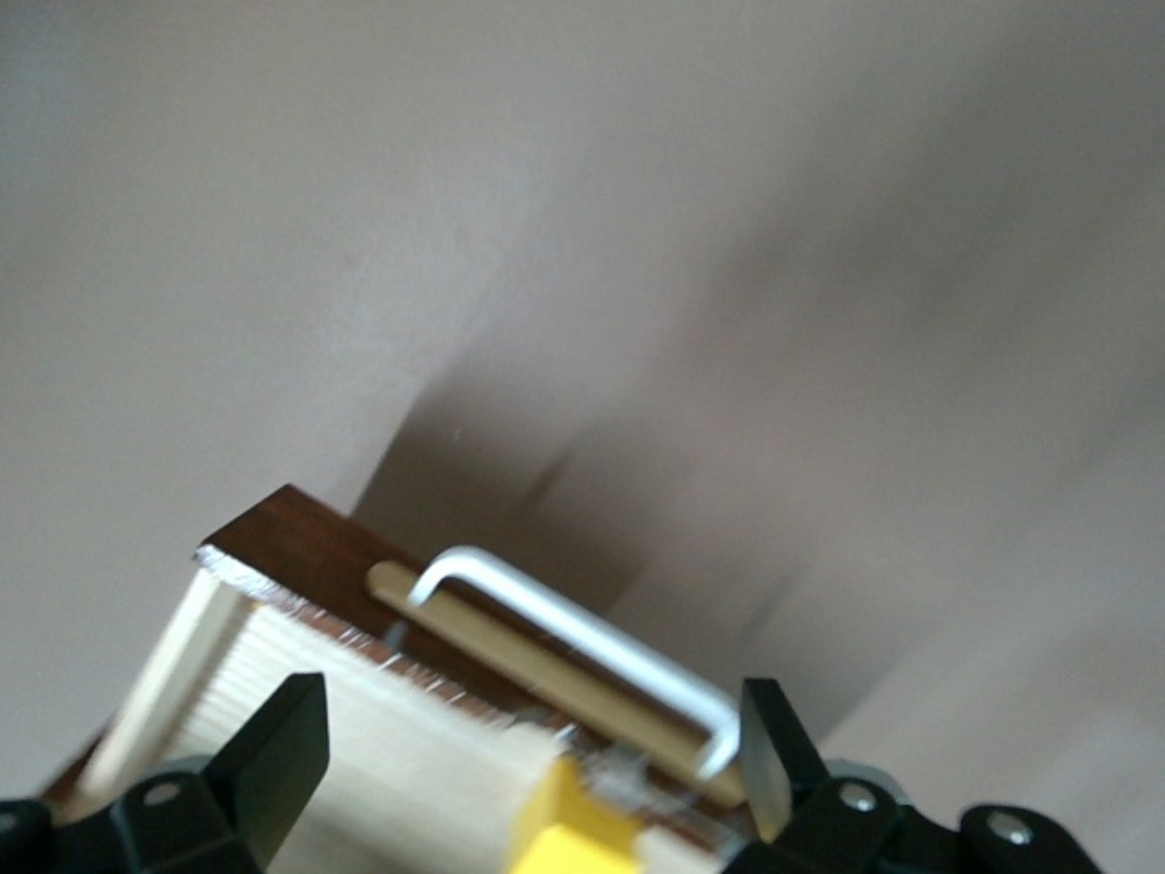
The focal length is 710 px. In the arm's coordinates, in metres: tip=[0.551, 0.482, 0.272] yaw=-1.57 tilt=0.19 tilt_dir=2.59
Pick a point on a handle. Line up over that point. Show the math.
Handle: pixel (583, 638)
Spot straight below the gripper: (610, 412)
Offset right in the picture ≈ -0.004 m
Offset up in the picture ≈ -0.064 m
Picture right, in the arm's axes = (cos(yaw), sin(yaw)) = (cos(-1.57), sin(-1.57)) = (0.001, -1.000)
Picture up, in the arm's axes = (-sin(yaw), cos(yaw)) = (1.000, 0.001)
Move = offset right × picture right + offset up × picture up = -0.004 × (0.001, -1.000) + (-0.064) × (1.000, 0.001) = (-0.064, 0.004) m
Target = tip + move = (0.551, 0.482) + (-0.064, 0.004) = (0.487, 0.486) m
Distance to move = √((-0.064)² + 0.004²) = 0.064 m
Lined up already (within 0.02 m)? 0.064 ≥ 0.02, so no
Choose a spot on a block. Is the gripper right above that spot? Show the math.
Block: pixel (574, 829)
Spot straight below the gripper: (610, 412)
Offset right in the picture ≈ -0.008 m
Offset up in the picture ≈ -0.155 m
Picture right, in the arm's axes = (cos(yaw), sin(yaw)) = (cos(-1.57), sin(-1.57)) = (0.001, -1.000)
Picture up, in the arm's axes = (-sin(yaw), cos(yaw)) = (1.000, 0.001)
Move = offset right × picture right + offset up × picture up = -0.008 × (0.001, -1.000) + (-0.155) × (1.000, 0.001) = (-0.155, 0.008) m
Target = tip + move = (0.551, 0.482) + (-0.155, 0.008) = (0.396, 0.490) m
Distance to move = √((-0.155)² + 0.008²) = 0.155 m
Lined up (within 0.02 m)? 0.155 ≥ 0.02, so no
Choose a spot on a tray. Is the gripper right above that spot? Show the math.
Tray: pixel (392, 743)
Spot straight below the gripper: (610, 412)
Offset right in the picture ≈ -0.108 m
Offset up in the picture ≈ -0.150 m
Picture right, in the arm's axes = (cos(yaw), sin(yaw)) = (cos(-1.57), sin(-1.57)) = (0.001, -1.000)
Picture up, in the arm's axes = (-sin(yaw), cos(yaw)) = (1.000, 0.001)
Move = offset right × picture right + offset up × picture up = -0.108 × (0.001, -1.000) + (-0.150) × (1.000, 0.001) = (-0.150, 0.108) m
Target = tip + move = (0.551, 0.482) + (-0.150, 0.108) = (0.401, 0.590) m
Distance to move = √((-0.150)² + 0.108²) = 0.185 m
Lined up (within 0.02 m)? 0.185 ≥ 0.02, so no
